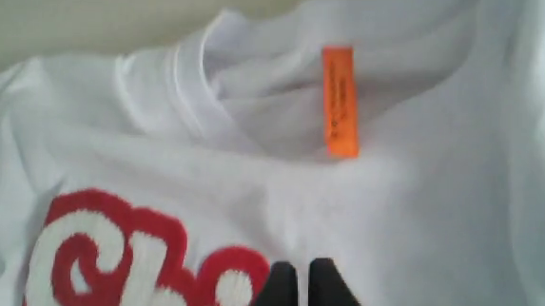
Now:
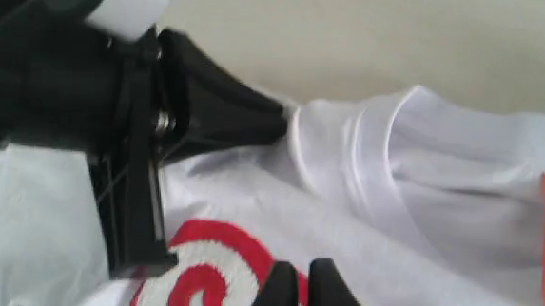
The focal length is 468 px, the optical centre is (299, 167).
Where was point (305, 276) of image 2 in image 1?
on the gripper
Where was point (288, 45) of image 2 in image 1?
[124, 17]
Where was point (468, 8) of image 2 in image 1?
out of view
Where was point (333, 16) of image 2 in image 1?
out of view
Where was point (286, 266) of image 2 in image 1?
on the gripper
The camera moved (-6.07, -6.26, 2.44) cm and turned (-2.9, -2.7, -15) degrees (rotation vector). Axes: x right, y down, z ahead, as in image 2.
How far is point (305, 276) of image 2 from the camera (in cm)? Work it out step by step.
Same point in image 1: it moves with the camera, so can't triangulate
Estimated depth: about 10.6 cm
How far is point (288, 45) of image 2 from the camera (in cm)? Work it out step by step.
Same point in image 1: (124, 17)
Lens distortion: small
With the camera's turn undone = (124, 17) rotated by (2.9, 2.7, 15) degrees = (193, -45)
Disparity in x = 193 - 288 = -95 px
Pixels from centre = 193 - 299 = -106 px
Depth = (focal length * move right - pixels from centre * move ahead) / disparity = (468 * (-6.07) - (-106) * 2.44) / (-95) = (-2840.76 - (-258.64)) / (-95) = -2582.12 / (-95) = 27.2 cm
